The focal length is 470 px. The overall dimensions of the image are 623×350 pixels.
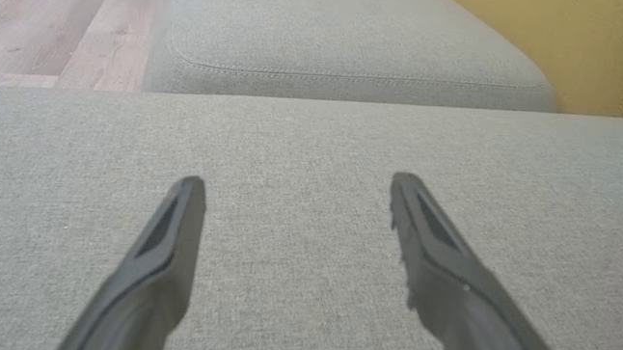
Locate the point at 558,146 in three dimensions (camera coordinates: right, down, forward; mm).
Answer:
(206, -24, 396)

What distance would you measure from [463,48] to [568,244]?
1.416 ft

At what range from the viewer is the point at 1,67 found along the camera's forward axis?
3.709 ft

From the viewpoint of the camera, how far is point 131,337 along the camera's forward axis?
7.1 centimetres

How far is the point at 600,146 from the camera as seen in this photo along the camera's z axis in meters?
0.409

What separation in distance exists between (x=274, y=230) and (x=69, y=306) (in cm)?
10.5

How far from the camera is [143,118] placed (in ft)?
1.149

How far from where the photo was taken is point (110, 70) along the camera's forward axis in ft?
3.953

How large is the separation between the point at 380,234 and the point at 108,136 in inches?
7.71

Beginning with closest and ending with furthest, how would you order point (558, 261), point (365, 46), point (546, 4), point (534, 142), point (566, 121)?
point (558, 261) < point (534, 142) < point (566, 121) < point (365, 46) < point (546, 4)

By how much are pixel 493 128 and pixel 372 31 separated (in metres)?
0.280

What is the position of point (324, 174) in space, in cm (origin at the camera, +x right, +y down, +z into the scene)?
(0.8, -0.1, 31.0)

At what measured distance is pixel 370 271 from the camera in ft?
0.802

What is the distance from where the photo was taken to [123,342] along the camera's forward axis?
69mm

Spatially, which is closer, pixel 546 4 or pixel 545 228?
pixel 545 228

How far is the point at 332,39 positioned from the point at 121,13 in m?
1.220

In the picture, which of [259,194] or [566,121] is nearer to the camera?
[259,194]

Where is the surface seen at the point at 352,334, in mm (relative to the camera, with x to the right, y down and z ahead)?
(18, 71, 214)

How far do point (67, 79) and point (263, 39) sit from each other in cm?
78.0

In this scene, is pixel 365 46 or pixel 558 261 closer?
pixel 558 261

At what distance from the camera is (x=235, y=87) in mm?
541

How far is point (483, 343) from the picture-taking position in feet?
0.222

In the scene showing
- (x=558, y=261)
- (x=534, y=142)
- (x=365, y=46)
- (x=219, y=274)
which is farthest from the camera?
(x=365, y=46)
